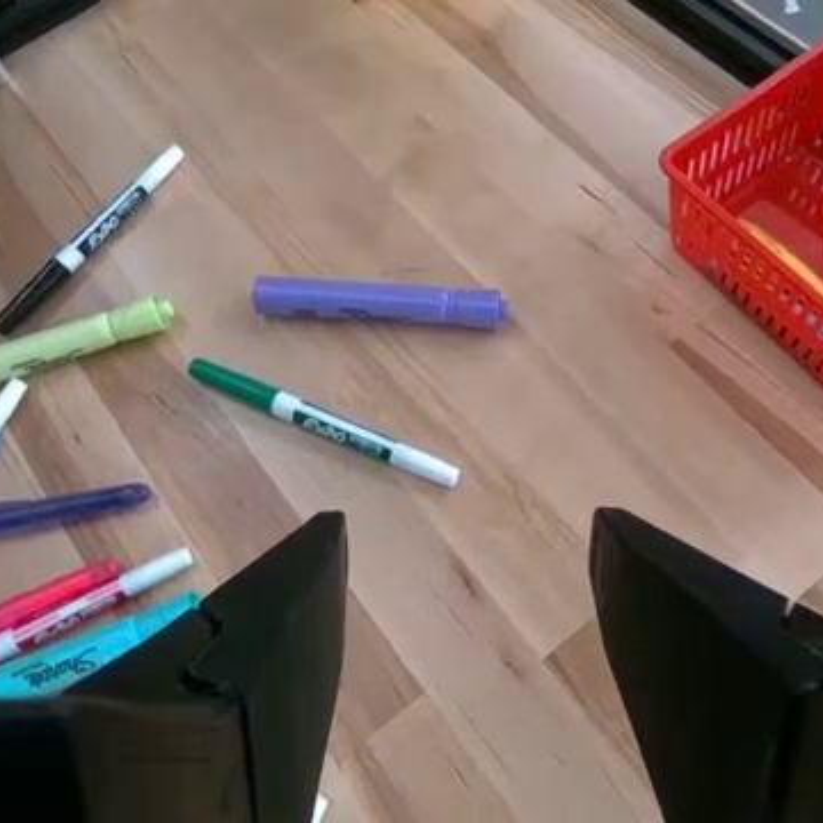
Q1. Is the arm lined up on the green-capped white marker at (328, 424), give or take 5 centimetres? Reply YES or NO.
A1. NO

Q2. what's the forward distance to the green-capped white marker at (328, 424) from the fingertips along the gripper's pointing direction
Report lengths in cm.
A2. 21.2

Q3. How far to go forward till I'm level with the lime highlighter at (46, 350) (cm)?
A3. 24.8

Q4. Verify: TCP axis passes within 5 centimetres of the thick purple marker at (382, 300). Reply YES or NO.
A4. YES

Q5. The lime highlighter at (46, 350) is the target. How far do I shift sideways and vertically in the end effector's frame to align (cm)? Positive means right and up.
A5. (-18.5, -4.2)

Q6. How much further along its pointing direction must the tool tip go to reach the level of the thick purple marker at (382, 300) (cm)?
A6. 24.7

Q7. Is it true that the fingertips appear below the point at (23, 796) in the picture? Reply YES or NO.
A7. NO

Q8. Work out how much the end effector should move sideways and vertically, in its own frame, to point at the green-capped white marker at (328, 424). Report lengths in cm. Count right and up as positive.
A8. (-4.5, -6.6)

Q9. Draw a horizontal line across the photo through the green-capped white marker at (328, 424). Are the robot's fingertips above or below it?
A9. below

